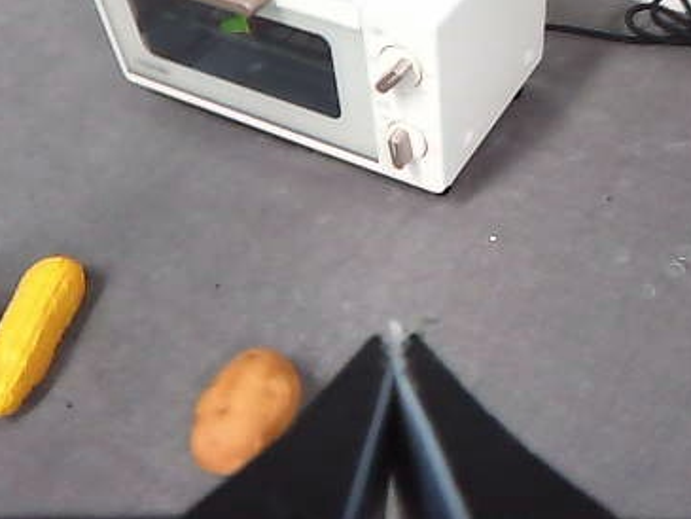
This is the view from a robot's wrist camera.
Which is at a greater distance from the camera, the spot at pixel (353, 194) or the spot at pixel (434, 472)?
The spot at pixel (353, 194)
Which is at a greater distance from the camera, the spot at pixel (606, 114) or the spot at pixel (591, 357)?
The spot at pixel (606, 114)
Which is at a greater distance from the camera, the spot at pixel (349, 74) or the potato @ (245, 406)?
The spot at pixel (349, 74)
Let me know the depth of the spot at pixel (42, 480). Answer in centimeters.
~62.0 centimeters
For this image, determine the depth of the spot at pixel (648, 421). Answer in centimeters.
~59.0 centimeters
